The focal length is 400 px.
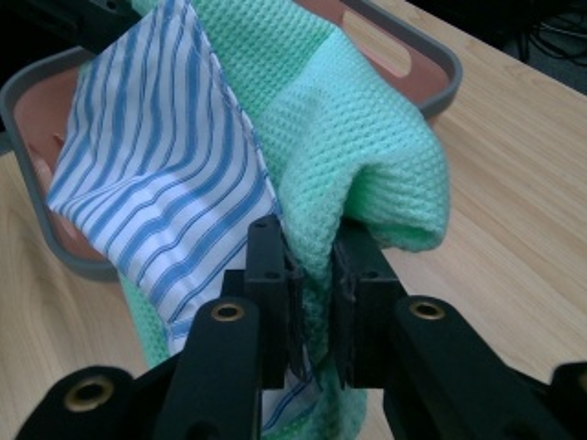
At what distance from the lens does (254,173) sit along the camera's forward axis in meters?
0.100

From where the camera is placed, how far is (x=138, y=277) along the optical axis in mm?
103

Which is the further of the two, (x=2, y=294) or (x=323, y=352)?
(x=2, y=294)

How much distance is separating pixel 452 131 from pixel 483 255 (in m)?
0.123

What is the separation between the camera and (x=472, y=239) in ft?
0.951

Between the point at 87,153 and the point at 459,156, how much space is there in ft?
0.958

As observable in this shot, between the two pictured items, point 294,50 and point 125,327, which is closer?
point 294,50

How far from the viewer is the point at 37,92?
27.0cm

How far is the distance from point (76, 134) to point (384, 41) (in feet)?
0.815

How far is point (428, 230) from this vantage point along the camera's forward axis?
89mm

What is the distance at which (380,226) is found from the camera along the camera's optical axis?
0.311ft

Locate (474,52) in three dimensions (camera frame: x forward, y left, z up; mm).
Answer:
(413, -182, 170)

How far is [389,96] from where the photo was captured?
3.53 inches

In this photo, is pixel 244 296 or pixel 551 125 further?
pixel 551 125

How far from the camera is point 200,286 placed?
9.7 centimetres

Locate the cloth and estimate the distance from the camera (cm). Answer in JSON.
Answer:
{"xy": [351, 129], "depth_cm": 8.5}

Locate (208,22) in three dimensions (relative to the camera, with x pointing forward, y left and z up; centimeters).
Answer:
(10.8, 2.4, 5.4)

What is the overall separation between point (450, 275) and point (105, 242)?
0.230 m
